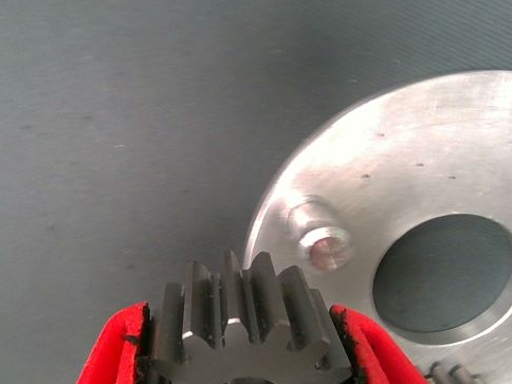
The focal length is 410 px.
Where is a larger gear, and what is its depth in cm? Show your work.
Pixel: (251, 366)
Edge pixels: (151, 359), (348, 359)
Size in the image = 348 − 151 = 197 px
Physical size ≈ 3.6 cm
Depth = focal length × physical size / size in the image = 410 × 3.6 / 197 = 7.5 cm
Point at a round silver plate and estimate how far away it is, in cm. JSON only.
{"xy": [439, 147], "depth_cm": 13.5}
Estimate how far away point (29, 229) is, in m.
0.157
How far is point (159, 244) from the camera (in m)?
0.157
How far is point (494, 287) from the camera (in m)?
0.158
